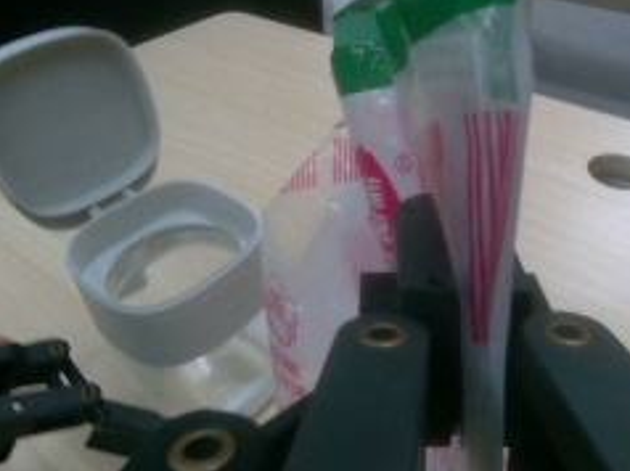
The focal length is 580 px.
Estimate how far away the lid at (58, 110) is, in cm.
24.9
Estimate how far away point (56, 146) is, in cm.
24.8
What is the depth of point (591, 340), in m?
0.069
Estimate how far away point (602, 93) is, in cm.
187.2
